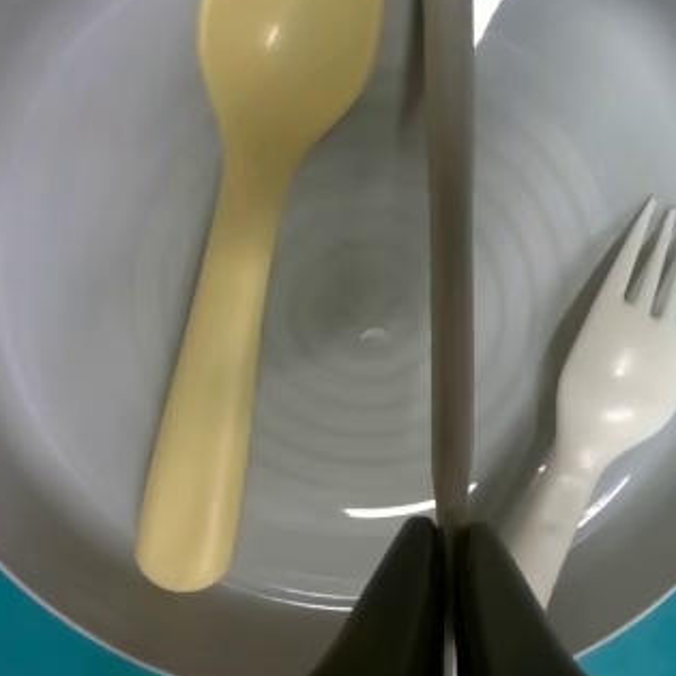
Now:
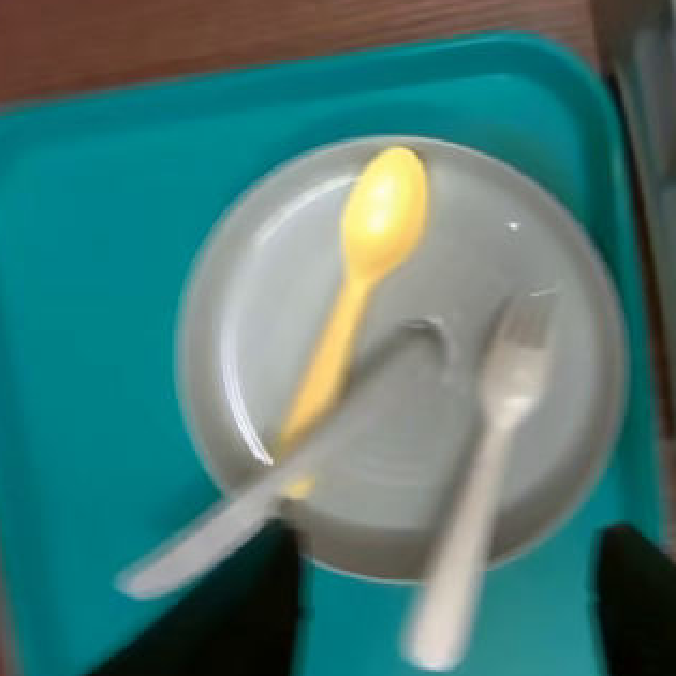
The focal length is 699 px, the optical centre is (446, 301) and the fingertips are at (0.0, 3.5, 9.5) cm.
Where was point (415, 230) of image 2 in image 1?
[366, 42]
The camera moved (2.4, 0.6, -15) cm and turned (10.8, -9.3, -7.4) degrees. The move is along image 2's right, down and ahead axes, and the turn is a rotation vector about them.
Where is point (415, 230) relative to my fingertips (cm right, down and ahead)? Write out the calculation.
Match in image 1: (366, 42)
Lens distortion: small
With the camera's turn undone = (366, 42) rotated by (-10.8, 9.3, 7.4) degrees = (505, 183)
Parallax in x = 505 − 415 = 90 px
Pixels from centre = 505 − 446 = 59 px
Depth = (focal length × move right − pixels from centre × move ahead) / parallax = (699 × 2.4 − 59 × (-15)) / 90 = (1677.6 − (-885)) / 90 = 2562.6 / 90 = 28.5 cm
Right of the camera = (x − centre x) × depth / focal length = (415 − 446) × 28.5 / 699 = -1.3 cm
Down from the camera = (y − centre y) × depth / focal length = (230 − 301) × 28.5 / 699 = -2.9 cm
From the fingertips = (right, down, depth) − fingertips = (-1.3, -2.9, 28.5) − (0.0, 3.5, 9.5) = (-1.3, -6.4, 19.0) cm
Is that point where the fingertips would close? no
